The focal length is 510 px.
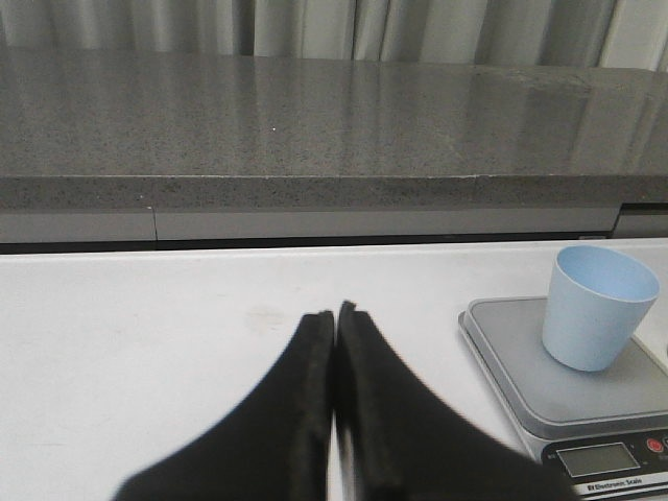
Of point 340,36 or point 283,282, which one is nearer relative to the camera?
point 283,282

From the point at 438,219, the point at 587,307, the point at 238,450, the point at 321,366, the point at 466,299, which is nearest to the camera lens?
the point at 238,450

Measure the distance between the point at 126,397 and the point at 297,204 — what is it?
0.270m

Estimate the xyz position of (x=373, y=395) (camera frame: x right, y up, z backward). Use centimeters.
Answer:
(0.6, -2.7, -8.1)

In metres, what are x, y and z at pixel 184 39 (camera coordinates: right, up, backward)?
(-0.313, 0.391, -1.071)

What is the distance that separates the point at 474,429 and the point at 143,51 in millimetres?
1128

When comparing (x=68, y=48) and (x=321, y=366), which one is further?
(x=68, y=48)

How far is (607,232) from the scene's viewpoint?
2.266ft

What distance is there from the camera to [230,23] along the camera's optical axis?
1.038m

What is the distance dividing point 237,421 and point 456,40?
47.55 inches

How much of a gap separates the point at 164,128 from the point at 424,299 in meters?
0.399

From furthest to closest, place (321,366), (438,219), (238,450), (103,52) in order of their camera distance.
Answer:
(103,52)
(438,219)
(321,366)
(238,450)

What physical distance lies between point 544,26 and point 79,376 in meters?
1.145

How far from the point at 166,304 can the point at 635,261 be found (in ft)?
1.385

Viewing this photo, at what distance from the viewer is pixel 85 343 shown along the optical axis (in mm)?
462

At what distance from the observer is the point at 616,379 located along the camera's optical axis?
0.408 metres

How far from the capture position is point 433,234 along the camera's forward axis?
647 mm

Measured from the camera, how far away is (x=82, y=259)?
57.3cm

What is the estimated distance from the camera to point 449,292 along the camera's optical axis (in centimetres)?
55.9

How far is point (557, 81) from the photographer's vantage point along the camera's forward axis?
3.419ft

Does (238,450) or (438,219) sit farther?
(438,219)

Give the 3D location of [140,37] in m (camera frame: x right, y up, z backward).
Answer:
(-0.402, 0.393, -1.067)

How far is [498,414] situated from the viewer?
1.375ft
